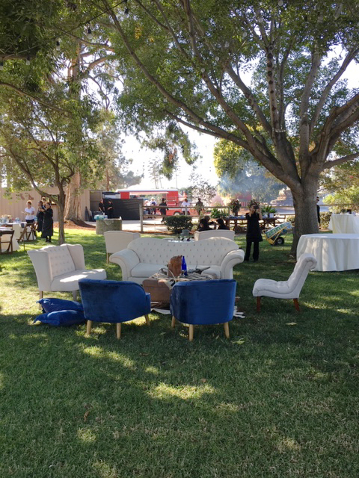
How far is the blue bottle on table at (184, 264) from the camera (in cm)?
555.1
